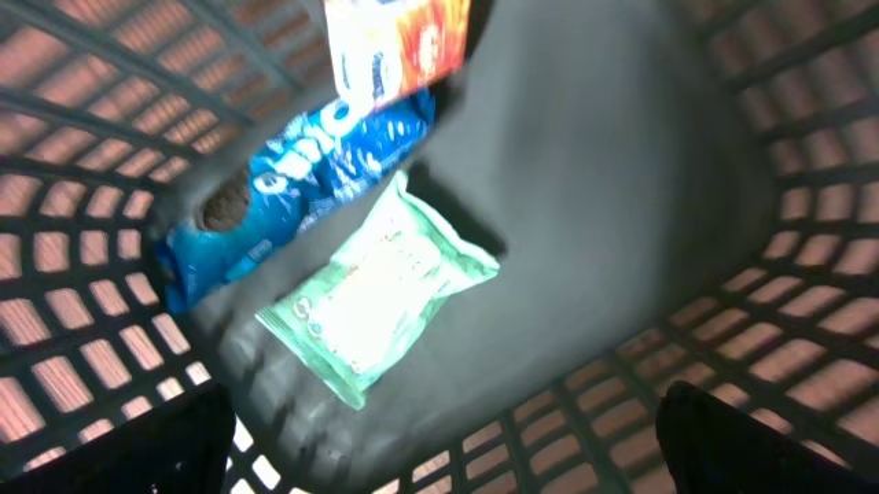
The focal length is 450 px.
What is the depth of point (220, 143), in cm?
26.2
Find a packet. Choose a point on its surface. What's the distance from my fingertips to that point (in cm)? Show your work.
Where the fingertips would meet: at (438, 405), depth ~ 9.5 cm
Packet: at (352, 317), depth ~ 25.3 cm
Ahead = object depth - fingertip depth = 25.3 - 9.5 = 15.8 cm
Right of the fingertips ~ -5.0 cm
Down from the fingertips ~ 0.6 cm
Distance = sqrt(ahead**2 + right**2 + down**2) = sqrt(15.8**2 + (-5.0)**2 + 0.6**2) = 16.6 cm
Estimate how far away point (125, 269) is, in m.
0.258
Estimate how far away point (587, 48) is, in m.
0.270
